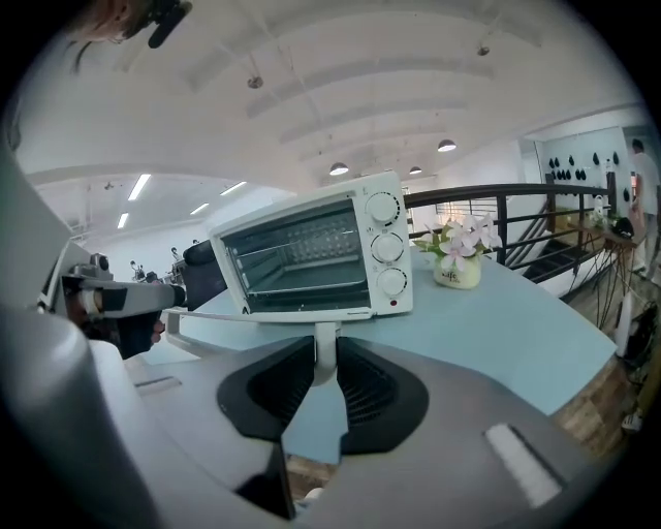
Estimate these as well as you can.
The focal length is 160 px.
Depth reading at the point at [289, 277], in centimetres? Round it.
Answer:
Depth: 48cm.
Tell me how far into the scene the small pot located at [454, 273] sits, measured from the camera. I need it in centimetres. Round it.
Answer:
32cm, roughly.
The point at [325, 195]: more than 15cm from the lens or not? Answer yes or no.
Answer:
yes
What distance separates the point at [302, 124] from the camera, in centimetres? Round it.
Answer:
The camera is 312cm from the point at [302, 124].
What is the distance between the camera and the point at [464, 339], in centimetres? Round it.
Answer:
19cm from the camera.
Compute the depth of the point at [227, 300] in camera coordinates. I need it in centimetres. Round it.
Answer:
Approximately 61cm.
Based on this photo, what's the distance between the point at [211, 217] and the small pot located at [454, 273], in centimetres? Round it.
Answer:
Estimated: 694cm.
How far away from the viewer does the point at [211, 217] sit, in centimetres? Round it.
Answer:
Its depth is about 499cm.
